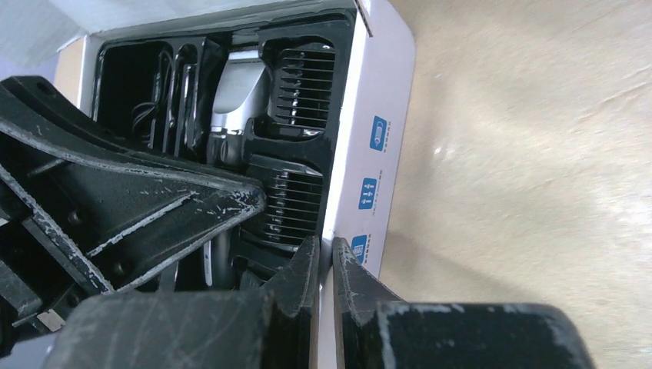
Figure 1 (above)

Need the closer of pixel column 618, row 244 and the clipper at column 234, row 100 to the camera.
Pixel column 618, row 244 is nearer the lens.
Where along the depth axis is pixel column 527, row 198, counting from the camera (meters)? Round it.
The camera is 0.16 metres from pixel column 527, row 198.
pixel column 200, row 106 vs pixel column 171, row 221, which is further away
It's pixel column 200, row 106.
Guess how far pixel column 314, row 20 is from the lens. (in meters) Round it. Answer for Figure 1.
About 0.17 metres from the camera.
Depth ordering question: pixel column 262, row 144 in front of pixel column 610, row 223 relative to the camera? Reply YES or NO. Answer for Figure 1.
NO
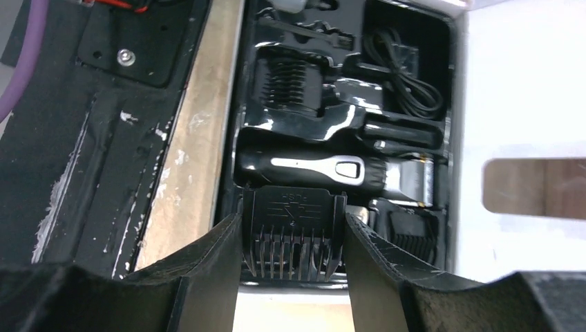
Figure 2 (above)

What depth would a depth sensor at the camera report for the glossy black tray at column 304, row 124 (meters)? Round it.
The depth is 0.24 metres.
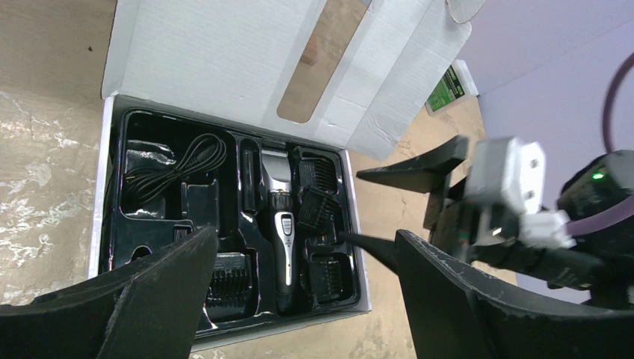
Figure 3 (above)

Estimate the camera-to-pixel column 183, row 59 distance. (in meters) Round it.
It's roughly 0.27 metres from the lens.
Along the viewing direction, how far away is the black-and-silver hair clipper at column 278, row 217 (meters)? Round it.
It's 0.34 metres away.
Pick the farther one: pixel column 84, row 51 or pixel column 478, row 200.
Looks like pixel column 84, row 51.
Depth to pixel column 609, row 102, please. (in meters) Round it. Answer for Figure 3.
0.76 metres or so.
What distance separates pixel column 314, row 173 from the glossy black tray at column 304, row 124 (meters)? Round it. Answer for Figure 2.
Around 0.04 metres.
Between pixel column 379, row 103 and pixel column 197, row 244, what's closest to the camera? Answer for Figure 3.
That would be pixel column 197, row 244.
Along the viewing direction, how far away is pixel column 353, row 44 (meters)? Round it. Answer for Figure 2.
0.25 metres, roughly.
